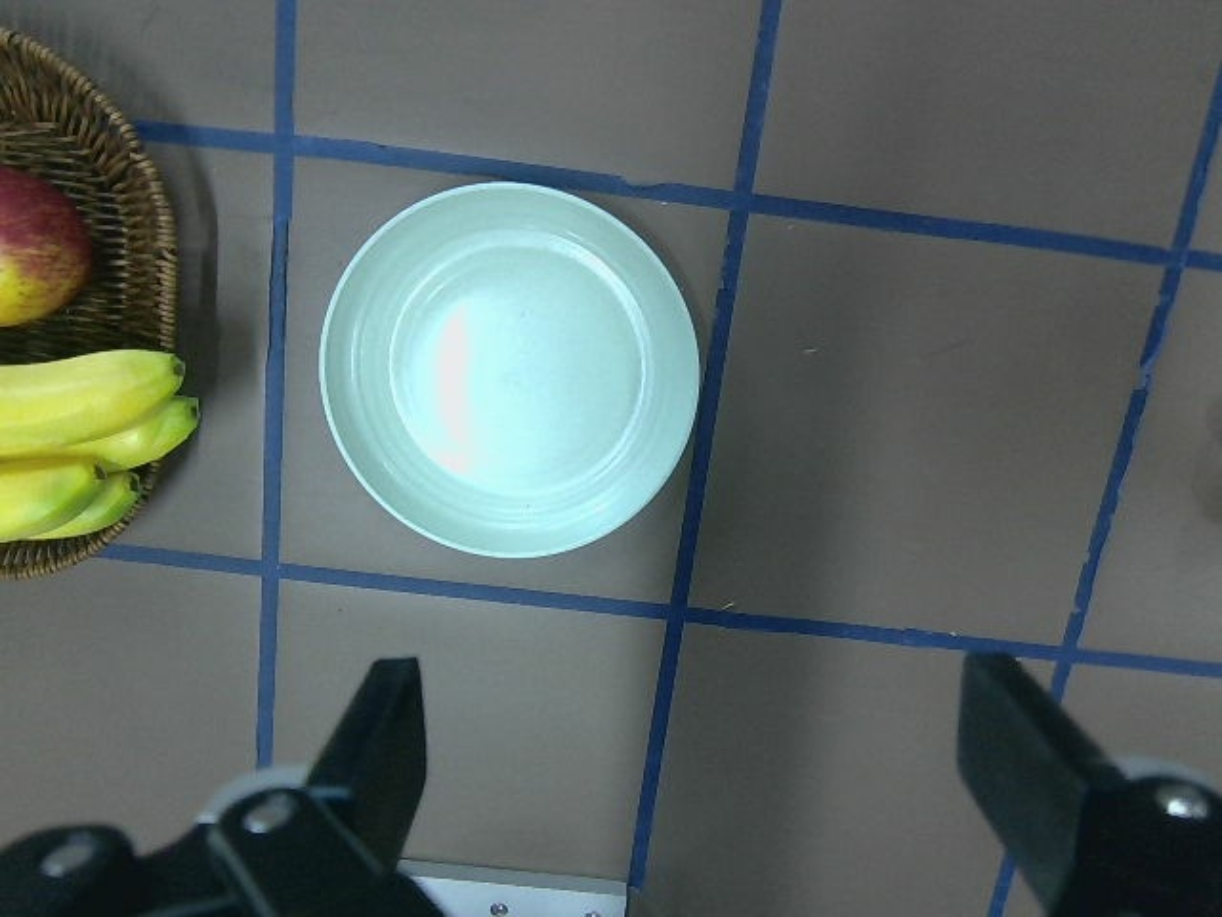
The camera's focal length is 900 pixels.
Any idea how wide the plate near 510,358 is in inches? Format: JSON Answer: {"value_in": 7.8}
